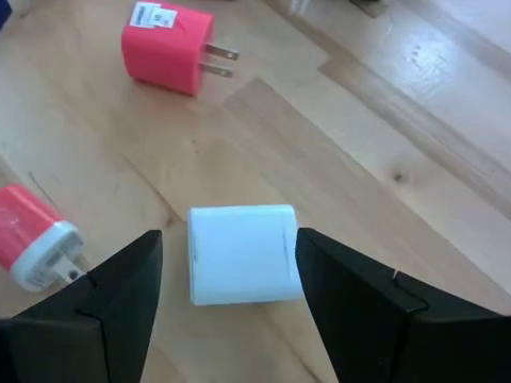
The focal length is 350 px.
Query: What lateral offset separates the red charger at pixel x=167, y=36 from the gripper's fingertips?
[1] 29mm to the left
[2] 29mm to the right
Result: [1]
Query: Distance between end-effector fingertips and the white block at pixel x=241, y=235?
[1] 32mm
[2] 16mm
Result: [1]
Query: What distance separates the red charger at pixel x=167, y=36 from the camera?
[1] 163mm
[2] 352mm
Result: [1]
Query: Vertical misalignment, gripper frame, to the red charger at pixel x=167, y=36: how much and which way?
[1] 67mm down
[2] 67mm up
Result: [2]
